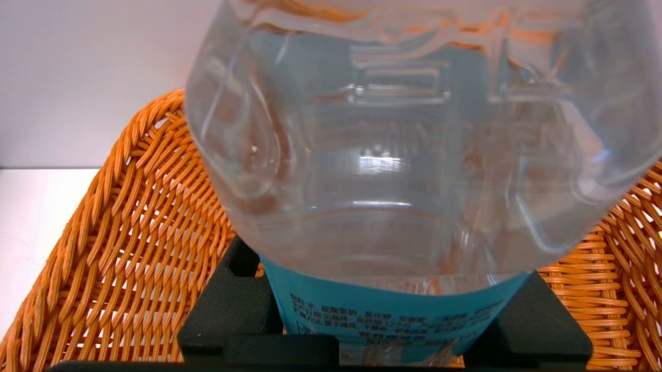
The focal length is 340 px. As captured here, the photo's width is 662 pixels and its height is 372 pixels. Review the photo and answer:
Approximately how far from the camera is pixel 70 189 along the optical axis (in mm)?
307

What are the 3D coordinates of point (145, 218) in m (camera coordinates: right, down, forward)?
(-0.103, 0.016, 0.183)

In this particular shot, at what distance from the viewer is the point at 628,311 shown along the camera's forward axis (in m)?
0.160

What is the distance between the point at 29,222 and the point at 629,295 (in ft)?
1.424

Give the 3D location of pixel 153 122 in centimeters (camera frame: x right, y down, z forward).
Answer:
(-10.3, -3.8, 19.1)

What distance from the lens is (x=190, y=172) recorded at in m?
0.212

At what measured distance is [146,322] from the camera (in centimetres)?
17.3

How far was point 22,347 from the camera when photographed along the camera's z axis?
13.4 cm

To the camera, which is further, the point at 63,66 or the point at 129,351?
the point at 63,66

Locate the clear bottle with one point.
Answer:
(403,155)

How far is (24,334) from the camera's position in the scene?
135mm

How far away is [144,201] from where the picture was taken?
0.183 metres

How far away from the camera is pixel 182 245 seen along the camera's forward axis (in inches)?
7.87

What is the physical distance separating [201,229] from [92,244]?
63 mm

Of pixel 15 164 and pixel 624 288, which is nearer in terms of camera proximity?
pixel 624 288

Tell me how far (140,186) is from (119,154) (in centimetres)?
2.0

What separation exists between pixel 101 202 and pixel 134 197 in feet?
0.054
